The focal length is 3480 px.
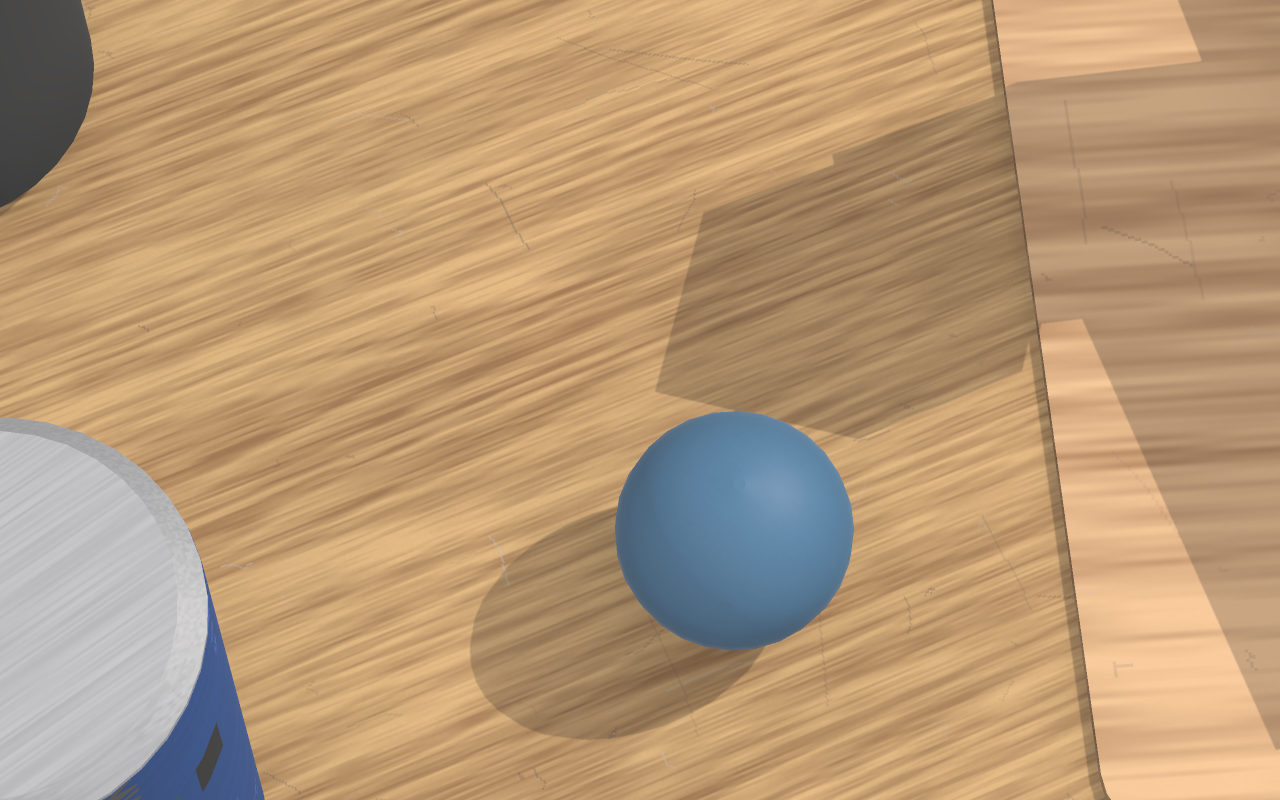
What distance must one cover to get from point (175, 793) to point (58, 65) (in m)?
0.178

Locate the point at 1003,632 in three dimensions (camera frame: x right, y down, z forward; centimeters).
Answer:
(6.7, 4.3, 64.0)

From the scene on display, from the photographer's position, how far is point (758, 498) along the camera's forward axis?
60.4 cm

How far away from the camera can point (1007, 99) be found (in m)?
0.684

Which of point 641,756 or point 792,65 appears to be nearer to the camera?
point 641,756

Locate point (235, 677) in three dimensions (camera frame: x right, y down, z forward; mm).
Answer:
(-74, 51, 634)

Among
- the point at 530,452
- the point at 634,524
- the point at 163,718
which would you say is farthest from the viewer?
the point at 530,452

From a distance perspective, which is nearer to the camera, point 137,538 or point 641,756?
point 137,538

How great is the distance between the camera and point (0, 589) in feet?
1.674

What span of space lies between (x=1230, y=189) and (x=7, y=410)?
0.783 feet

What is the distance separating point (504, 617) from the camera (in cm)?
64.0

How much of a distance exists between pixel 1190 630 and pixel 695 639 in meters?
0.093

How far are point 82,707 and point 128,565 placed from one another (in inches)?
0.89

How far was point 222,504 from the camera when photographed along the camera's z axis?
0.648m

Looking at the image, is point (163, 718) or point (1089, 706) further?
point (1089, 706)

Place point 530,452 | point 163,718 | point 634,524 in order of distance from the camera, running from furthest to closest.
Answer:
point 530,452
point 634,524
point 163,718

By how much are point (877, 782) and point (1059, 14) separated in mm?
164

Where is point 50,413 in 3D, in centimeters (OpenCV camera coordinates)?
(-11.1, 0.3, 65.5)

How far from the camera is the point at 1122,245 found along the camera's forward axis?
67.1cm

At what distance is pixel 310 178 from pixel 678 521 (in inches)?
4.68

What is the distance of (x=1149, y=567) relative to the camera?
2.111 feet

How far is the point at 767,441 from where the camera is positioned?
24.07 inches

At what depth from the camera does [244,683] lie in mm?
634
